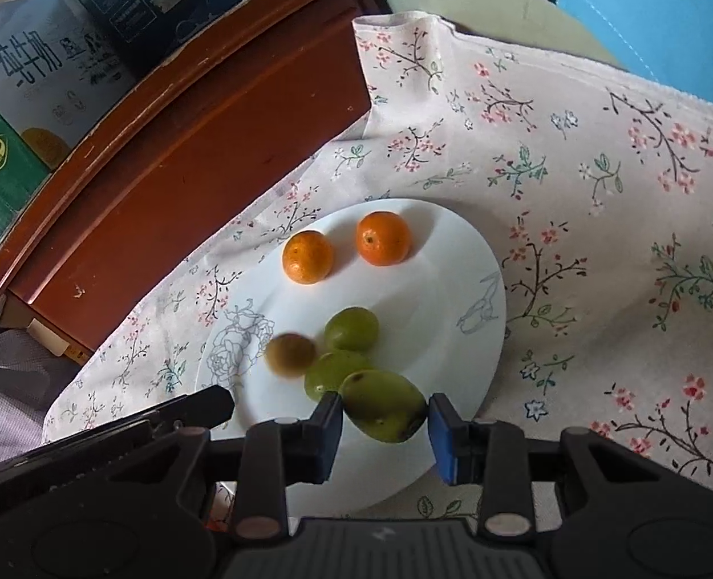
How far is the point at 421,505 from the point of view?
167 mm

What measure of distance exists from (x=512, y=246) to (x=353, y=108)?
0.684ft

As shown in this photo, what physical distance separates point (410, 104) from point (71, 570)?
0.35 m

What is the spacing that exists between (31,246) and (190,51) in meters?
0.22

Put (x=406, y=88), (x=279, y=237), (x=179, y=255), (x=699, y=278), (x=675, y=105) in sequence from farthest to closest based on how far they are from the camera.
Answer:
(x=179, y=255), (x=279, y=237), (x=406, y=88), (x=699, y=278), (x=675, y=105)

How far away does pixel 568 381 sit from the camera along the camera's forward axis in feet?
0.54

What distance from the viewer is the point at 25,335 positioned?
0.49 meters

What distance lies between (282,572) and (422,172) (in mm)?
291

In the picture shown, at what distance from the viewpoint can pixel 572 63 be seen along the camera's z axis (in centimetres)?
15.0

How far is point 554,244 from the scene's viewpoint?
0.695 ft

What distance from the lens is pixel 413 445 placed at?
0.577 ft

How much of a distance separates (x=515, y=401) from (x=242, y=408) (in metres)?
0.16

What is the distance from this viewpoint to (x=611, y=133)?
0.16m

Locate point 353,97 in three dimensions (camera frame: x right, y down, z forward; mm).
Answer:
(-4, -169, 348)

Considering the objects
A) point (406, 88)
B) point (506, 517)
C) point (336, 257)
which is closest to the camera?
point (506, 517)

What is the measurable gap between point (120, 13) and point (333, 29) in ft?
1.16

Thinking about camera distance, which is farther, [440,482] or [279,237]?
[279,237]

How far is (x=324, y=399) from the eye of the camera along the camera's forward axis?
0.458ft

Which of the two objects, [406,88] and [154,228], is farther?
[154,228]

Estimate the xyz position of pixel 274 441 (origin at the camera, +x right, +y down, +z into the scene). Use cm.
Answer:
(-1.9, 3.4, 9.0)

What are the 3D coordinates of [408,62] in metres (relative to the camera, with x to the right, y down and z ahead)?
(0.036, -0.170, 0.284)

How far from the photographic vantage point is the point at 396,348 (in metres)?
0.22

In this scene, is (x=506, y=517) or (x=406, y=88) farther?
(x=406, y=88)
